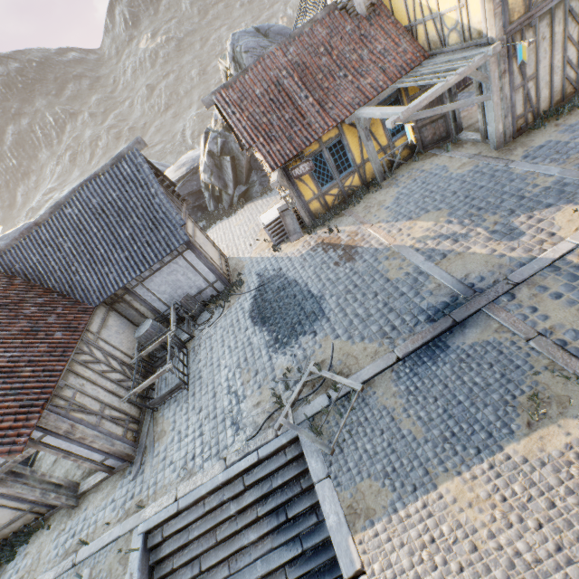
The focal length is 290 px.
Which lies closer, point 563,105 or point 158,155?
point 563,105

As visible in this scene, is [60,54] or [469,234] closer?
[469,234]

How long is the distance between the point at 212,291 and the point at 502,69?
11933 millimetres

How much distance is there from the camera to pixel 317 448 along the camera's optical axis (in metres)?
5.93

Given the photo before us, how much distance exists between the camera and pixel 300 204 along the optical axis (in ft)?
38.3

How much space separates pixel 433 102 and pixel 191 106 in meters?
58.1

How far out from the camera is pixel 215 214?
20234 mm

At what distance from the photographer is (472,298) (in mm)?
6305

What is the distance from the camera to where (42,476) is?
800 cm

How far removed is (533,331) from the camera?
5316 mm

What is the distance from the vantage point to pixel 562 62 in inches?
333

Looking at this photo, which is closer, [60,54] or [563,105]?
[563,105]

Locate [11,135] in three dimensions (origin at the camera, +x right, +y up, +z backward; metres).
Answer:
(-67.51, 37.43, -70.25)

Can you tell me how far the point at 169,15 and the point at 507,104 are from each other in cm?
10670

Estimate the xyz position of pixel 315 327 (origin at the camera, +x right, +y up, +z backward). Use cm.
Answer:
(73, -110, -825)

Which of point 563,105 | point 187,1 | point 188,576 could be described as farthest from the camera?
point 187,1

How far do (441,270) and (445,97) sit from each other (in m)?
7.16

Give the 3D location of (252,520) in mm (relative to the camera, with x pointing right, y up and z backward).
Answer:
(-785, -4953, -6203)

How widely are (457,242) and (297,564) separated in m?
8.27

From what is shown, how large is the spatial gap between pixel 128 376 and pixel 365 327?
816 centimetres

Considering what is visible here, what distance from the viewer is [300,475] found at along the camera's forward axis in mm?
6270

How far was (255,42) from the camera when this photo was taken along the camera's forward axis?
53.2 ft

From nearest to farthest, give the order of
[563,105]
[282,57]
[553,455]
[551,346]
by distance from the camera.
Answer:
[553,455] < [551,346] < [563,105] < [282,57]
